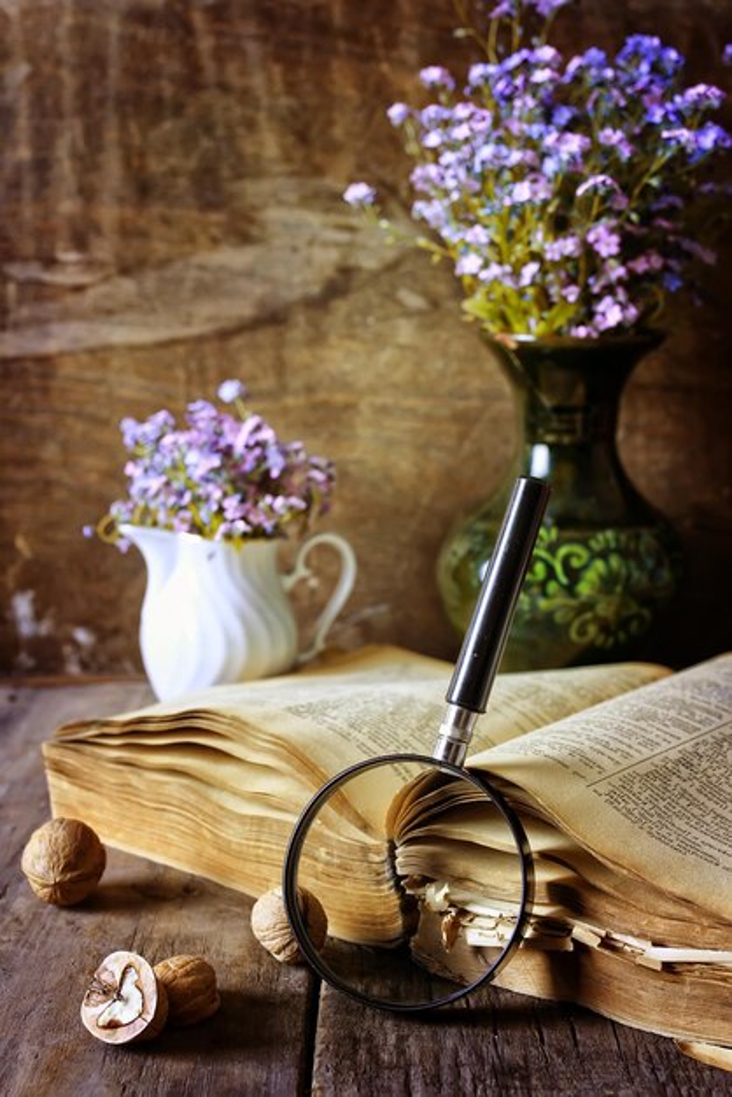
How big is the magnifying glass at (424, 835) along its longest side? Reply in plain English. It measures roughly 22.4cm.
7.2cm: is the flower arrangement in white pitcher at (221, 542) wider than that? Yes.
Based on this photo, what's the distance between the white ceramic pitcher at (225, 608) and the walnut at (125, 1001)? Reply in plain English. Just about 32.3cm.
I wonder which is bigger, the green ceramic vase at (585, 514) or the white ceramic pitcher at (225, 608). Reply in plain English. The green ceramic vase is the bigger object.
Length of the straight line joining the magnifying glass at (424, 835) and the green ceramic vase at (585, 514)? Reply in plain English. Somewhere around 30.1cm.
